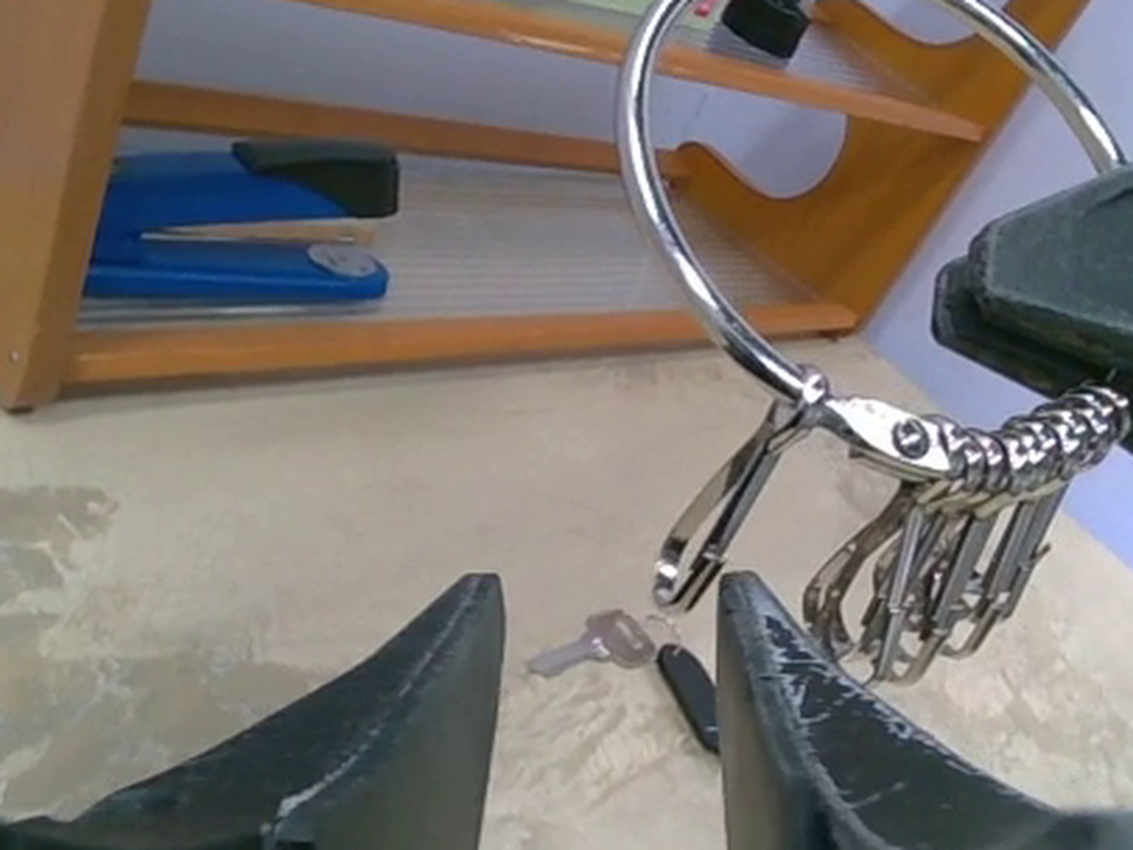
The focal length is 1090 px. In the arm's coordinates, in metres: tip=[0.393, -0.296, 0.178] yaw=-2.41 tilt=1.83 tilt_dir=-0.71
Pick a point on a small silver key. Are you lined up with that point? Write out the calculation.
Small silver key: pixel (614, 636)
Spot straight below the gripper: below the image
Gap right in the image ≈ 0.065 m
Gap up in the image ≈ 0.180 m
Image right, in the arm's axes = (cos(yaw), sin(yaw)) = (cos(-2.41), sin(-2.41)) = (-0.744, -0.668)
Image up, in the arm's axes = (-sin(yaw), cos(yaw)) = (0.668, -0.744)
Move = gap right * image right + gap up * image up = 0.065 * (-0.744, -0.668) + 0.180 * (0.668, -0.744) = (0.072, -0.177) m
Target = tip + move = (0.393, -0.296) + (0.072, -0.177) = (0.465, -0.473) m
Distance to move = sqrt(0.072^2 + (-0.177)^2) = 0.191 m
Lined up (within 0.02 m)? 0.191 >= 0.02, so no
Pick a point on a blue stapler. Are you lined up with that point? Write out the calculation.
Blue stapler: pixel (258, 180)
Spot straight below the gripper: below the image
Gap right in the image ≈ -0.115 m
Gap up in the image ≈ 0.282 m
Image right, in the arm's axes = (cos(yaw), sin(yaw)) = (cos(-2.41), sin(-2.41)) = (-0.744, -0.668)
Image up, in the arm's axes = (-sin(yaw), cos(yaw)) = (0.668, -0.744)
Move = gap right * image right + gap up * image up = -0.115 * (-0.744, -0.668) + 0.282 * (0.668, -0.744) = (0.274, -0.133) m
Target = tip + move = (0.393, -0.296) + (0.274, -0.133) = (0.667, -0.429) m
Distance to move = sqrt(0.274^2 + (-0.133)^2) = 0.305 m
Lined up (within 0.02 m)? 0.305 >= 0.02, so no
